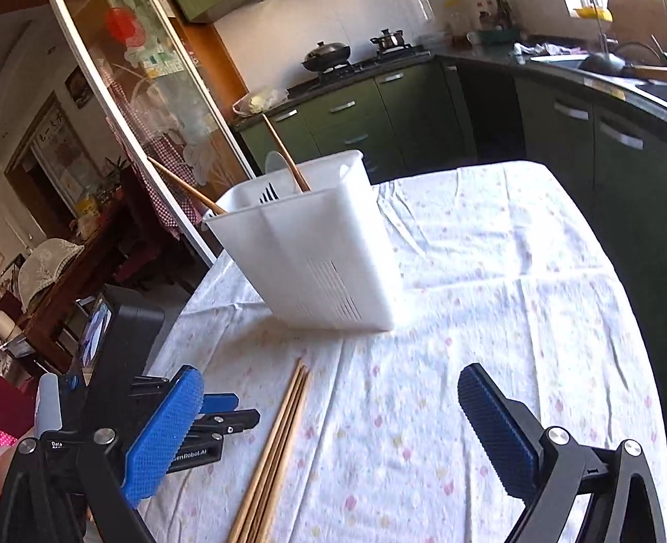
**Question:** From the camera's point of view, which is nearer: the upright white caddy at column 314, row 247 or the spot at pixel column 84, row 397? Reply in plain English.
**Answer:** The spot at pixel column 84, row 397 is in front.

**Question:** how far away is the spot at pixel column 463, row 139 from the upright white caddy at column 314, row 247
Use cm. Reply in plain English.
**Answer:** That's roughly 189.2 centimeters.

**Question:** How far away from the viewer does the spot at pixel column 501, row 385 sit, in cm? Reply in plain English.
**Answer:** Maybe 21.0 centimeters.

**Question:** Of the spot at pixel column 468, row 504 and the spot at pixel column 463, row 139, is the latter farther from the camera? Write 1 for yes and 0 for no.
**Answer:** 1

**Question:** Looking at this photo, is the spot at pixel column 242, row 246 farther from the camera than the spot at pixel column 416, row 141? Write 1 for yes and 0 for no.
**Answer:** 0

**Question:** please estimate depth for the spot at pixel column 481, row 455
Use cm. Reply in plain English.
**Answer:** I'd say 17.7 centimeters.

